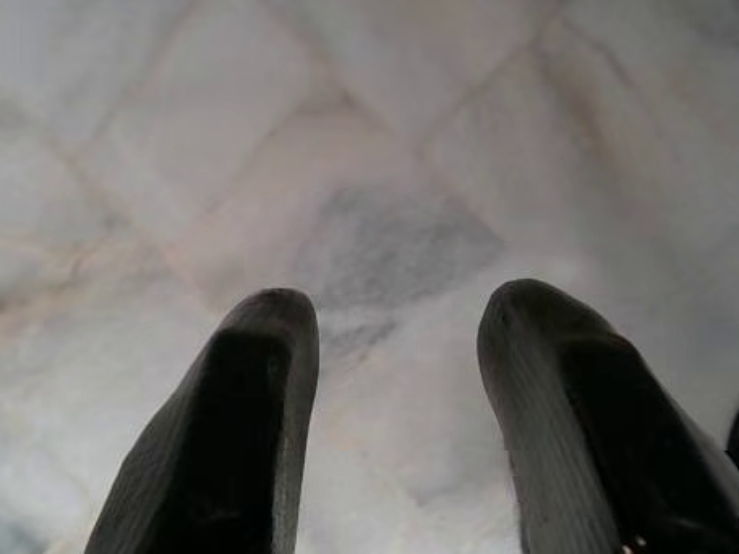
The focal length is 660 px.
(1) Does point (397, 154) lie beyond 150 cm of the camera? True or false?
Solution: False
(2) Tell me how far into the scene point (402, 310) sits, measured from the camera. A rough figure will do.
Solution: Approximately 67 cm
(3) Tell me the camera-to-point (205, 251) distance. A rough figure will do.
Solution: Approximately 68 cm
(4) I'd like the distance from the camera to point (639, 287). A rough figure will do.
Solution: Approximately 66 cm
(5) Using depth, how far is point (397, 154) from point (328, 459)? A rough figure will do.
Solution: Approximately 32 cm
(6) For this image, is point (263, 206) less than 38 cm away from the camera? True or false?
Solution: False
